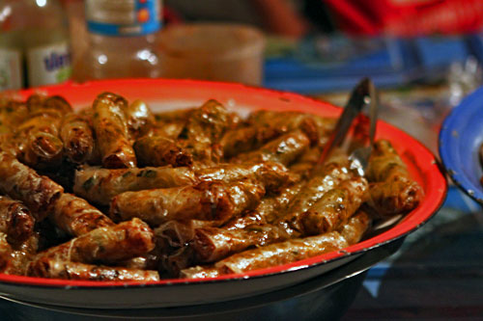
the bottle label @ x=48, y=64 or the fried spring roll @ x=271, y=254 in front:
fried spring roll
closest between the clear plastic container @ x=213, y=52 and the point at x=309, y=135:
point at x=309, y=135
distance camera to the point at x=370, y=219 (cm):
71.2
